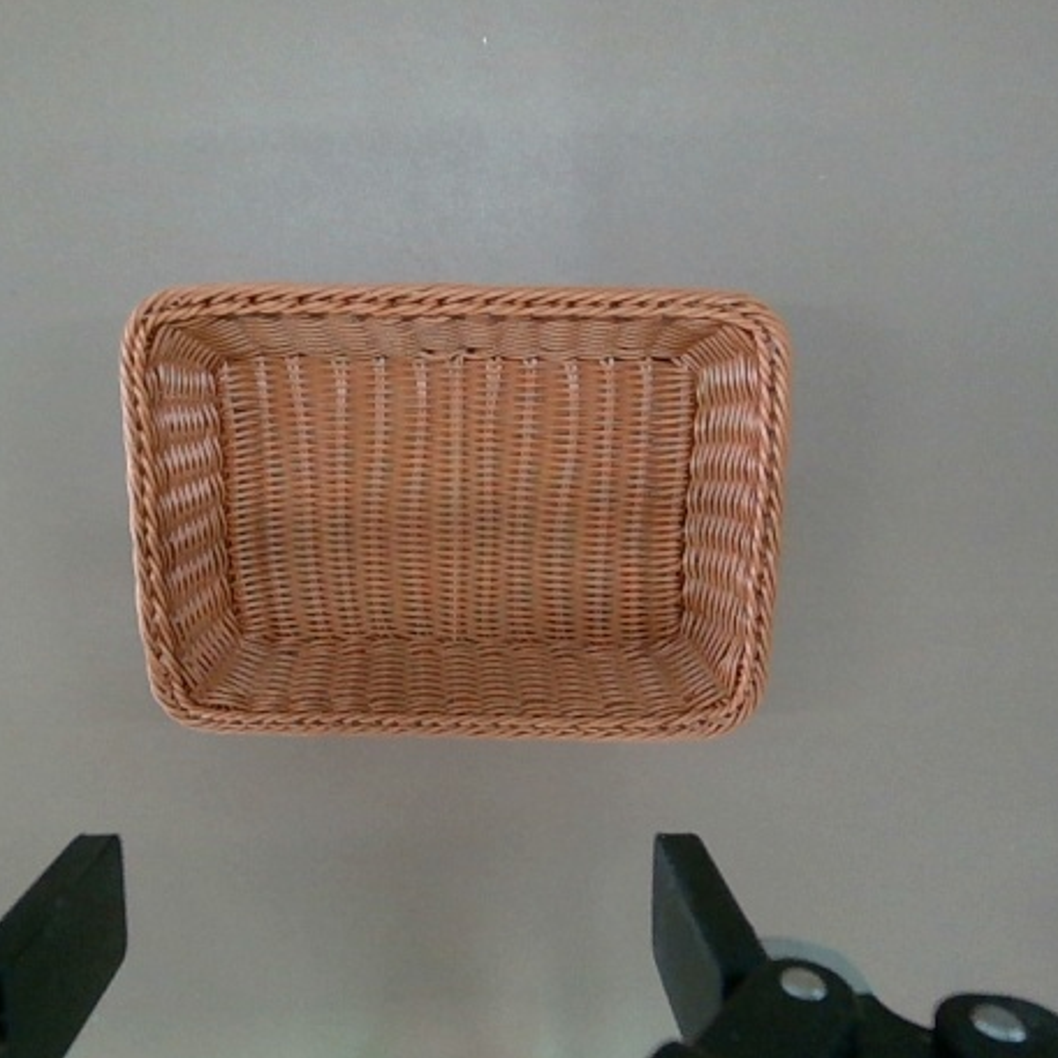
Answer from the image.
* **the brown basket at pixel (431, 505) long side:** 34 cm
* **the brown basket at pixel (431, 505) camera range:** 53 cm
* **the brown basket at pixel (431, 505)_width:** 24 cm
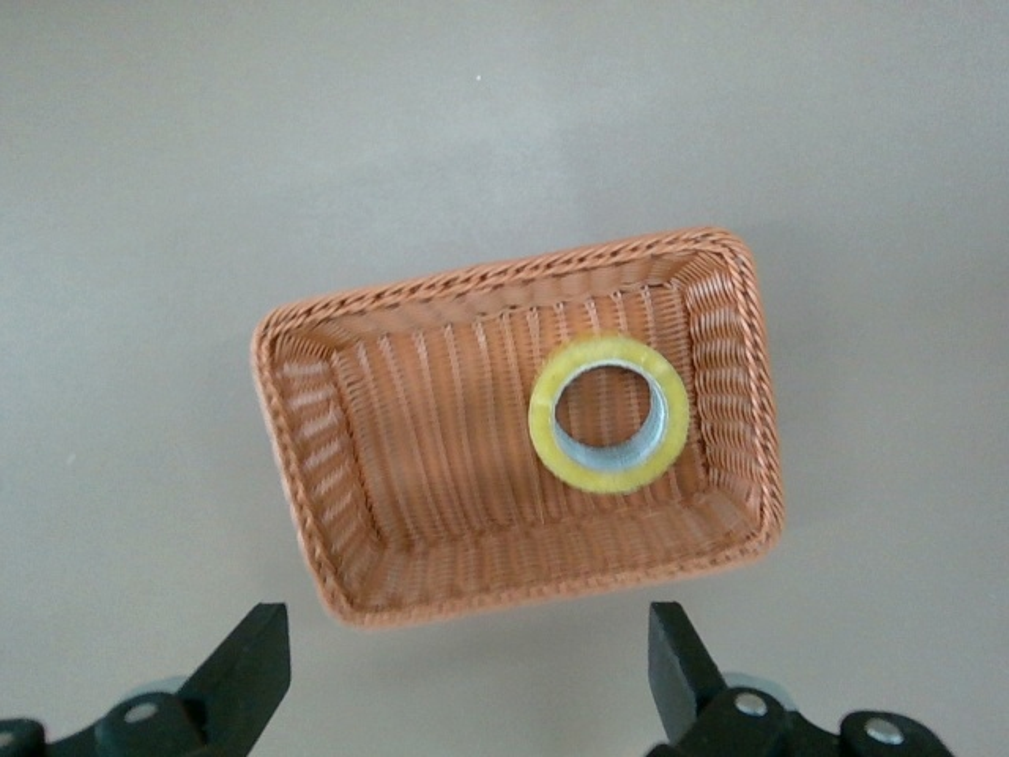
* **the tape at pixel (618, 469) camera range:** 44 cm
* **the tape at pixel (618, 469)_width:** 11 cm
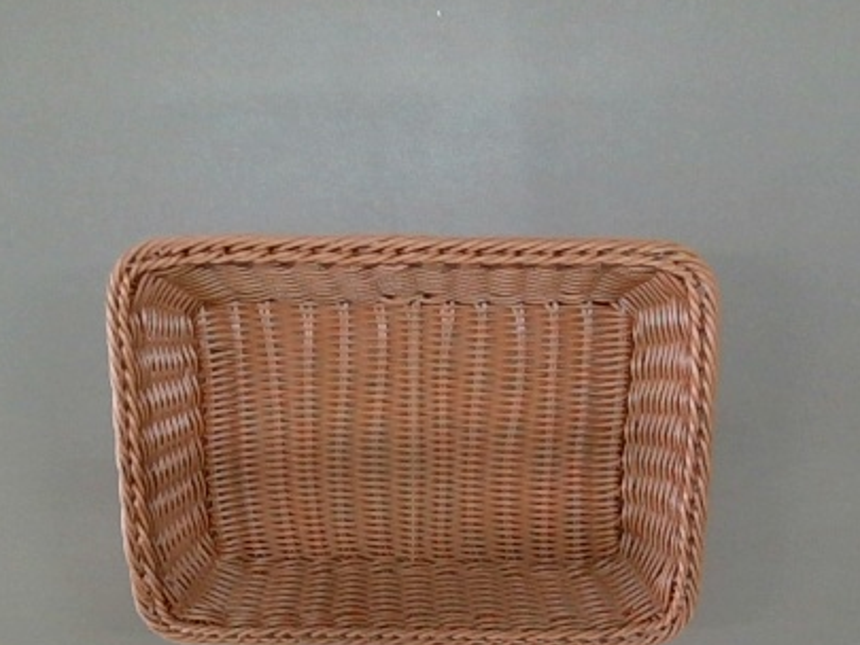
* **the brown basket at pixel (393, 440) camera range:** 53 cm
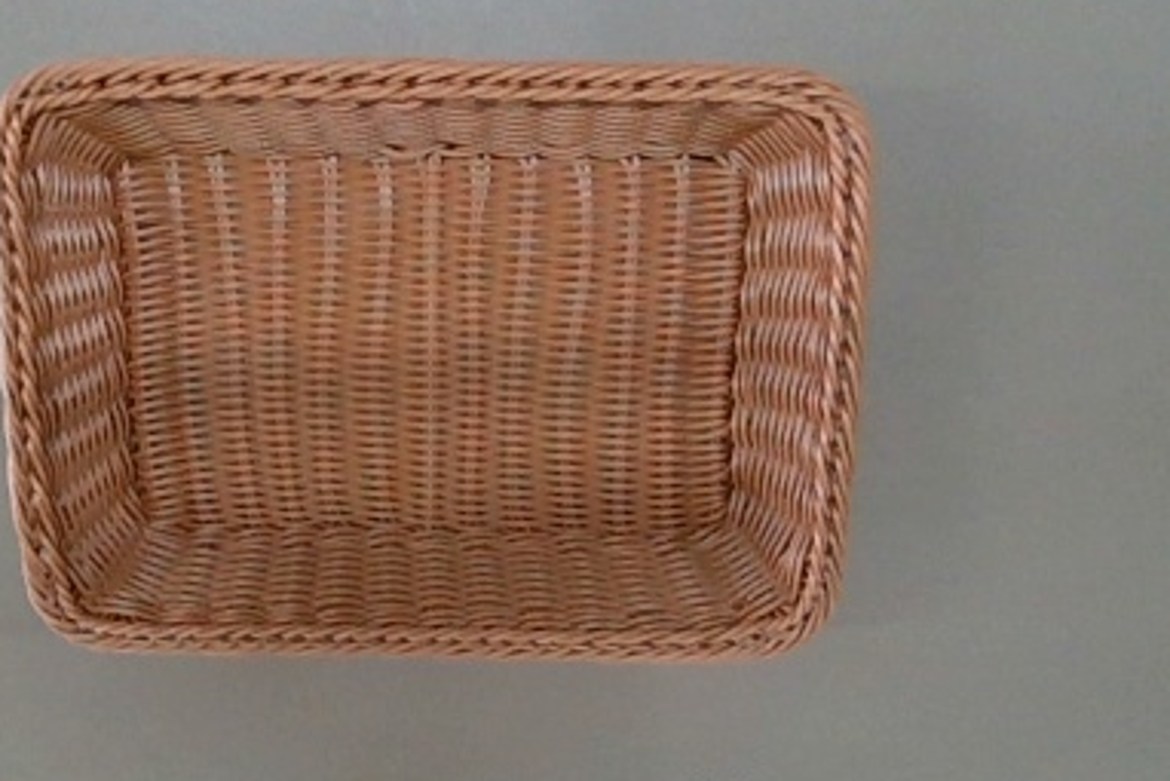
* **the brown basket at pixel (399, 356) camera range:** 53 cm
